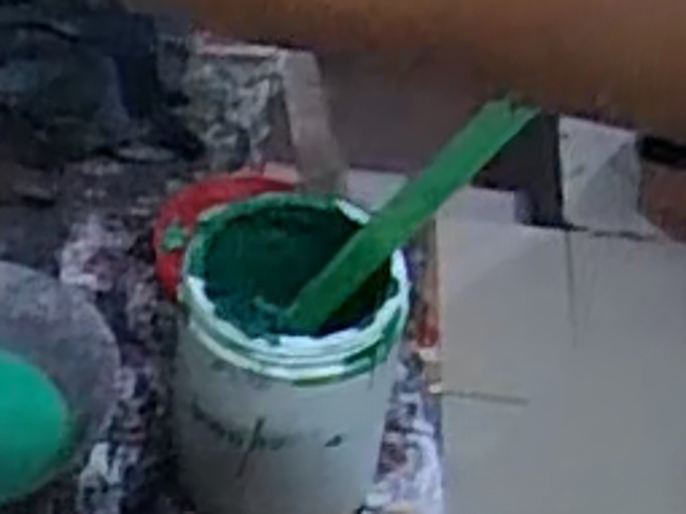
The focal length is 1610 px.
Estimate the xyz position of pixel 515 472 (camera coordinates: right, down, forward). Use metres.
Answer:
(0.156, 0.195, 1.477)

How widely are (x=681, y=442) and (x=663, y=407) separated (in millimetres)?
55

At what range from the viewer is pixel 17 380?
779 millimetres

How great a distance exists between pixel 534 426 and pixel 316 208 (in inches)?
31.16

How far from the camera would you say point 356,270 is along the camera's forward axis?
72.8cm

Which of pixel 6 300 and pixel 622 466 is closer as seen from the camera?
pixel 6 300

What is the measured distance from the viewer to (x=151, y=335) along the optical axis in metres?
0.84

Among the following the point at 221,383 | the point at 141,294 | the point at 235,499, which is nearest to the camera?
the point at 221,383

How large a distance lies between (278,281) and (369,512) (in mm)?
123

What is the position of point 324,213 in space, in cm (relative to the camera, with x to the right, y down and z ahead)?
(-0.8, -1.9, 71.8)

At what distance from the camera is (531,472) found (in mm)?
1486

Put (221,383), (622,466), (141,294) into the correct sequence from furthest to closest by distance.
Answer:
(622,466), (141,294), (221,383)

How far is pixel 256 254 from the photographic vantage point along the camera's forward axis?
73.6 cm

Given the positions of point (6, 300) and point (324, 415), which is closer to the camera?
point (324, 415)

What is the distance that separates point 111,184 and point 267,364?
0.27 m

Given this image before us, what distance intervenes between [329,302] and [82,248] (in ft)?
0.66

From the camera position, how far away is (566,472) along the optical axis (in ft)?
4.92

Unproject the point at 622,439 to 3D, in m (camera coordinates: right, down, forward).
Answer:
(0.256, 0.168, 1.502)

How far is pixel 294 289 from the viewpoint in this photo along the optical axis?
74.6 cm

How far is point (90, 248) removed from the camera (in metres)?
0.88

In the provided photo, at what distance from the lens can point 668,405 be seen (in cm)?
150.9

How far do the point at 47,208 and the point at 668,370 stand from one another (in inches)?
29.92

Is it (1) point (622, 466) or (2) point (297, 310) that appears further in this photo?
(1) point (622, 466)
